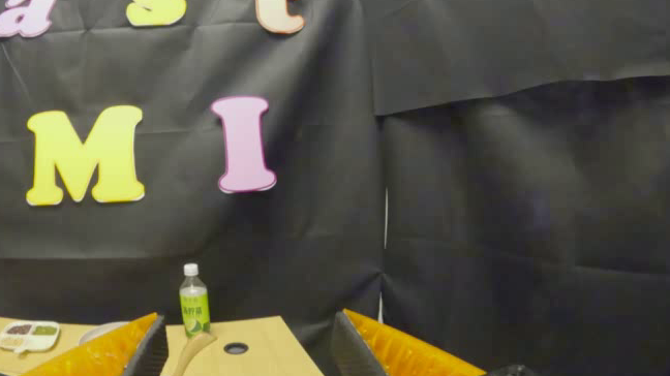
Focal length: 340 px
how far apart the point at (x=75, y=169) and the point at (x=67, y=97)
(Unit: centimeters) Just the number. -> 24.9
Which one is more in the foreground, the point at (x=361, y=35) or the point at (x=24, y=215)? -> point at (x=24, y=215)
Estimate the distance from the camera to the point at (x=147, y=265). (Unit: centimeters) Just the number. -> 77.4
